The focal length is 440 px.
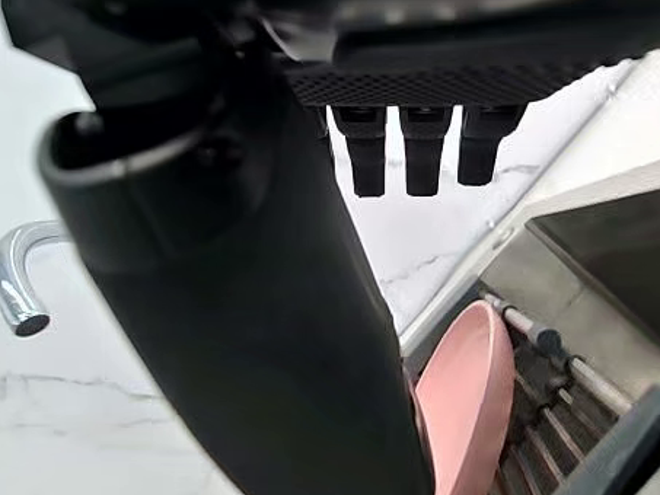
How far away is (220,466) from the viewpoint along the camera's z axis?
0.074 m

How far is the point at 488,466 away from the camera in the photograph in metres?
0.203

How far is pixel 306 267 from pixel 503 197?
50.2 centimetres

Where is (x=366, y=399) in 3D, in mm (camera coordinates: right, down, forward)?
(6, 23, 69)

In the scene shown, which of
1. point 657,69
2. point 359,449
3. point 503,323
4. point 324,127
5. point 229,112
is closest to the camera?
point 229,112

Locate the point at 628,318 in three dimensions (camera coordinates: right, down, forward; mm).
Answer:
(235, 57, 325)

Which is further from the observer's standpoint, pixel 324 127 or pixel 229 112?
pixel 324 127

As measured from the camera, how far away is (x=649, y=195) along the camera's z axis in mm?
179

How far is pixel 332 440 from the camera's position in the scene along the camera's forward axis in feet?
0.231

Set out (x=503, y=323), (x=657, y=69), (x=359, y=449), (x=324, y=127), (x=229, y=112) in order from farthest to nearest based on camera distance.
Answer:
(x=657, y=69)
(x=503, y=323)
(x=324, y=127)
(x=359, y=449)
(x=229, y=112)

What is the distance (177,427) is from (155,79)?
0.579 m

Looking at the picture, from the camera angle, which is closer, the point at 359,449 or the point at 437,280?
the point at 359,449

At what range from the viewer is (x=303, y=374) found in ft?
0.208

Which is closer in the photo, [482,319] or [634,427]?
[634,427]

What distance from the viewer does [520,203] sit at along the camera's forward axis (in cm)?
50.4

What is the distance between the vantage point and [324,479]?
2.98 inches

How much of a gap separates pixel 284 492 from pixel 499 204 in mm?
491

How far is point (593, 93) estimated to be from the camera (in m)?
0.484

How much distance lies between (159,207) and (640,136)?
0.553 m

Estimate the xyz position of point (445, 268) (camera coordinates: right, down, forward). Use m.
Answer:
(0.139, 0.026, 0.523)

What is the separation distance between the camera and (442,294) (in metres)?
0.499

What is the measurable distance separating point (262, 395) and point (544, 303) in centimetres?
34.6
